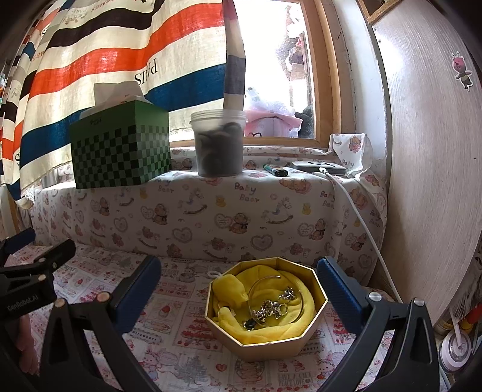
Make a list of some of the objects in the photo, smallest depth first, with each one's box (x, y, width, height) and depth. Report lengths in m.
gold octagonal box: [205, 258, 122, 104], 0.117 m
silver charm bracelet: [243, 275, 61, 55], 0.175 m
yellow cloth: [213, 265, 102, 79], 0.179 m
green checkered tissue box: [69, 101, 102, 88], 0.227 m
clear plastic bucket: [190, 109, 57, 68], 0.260 m
black electronic device: [291, 161, 55, 15], 0.282 m

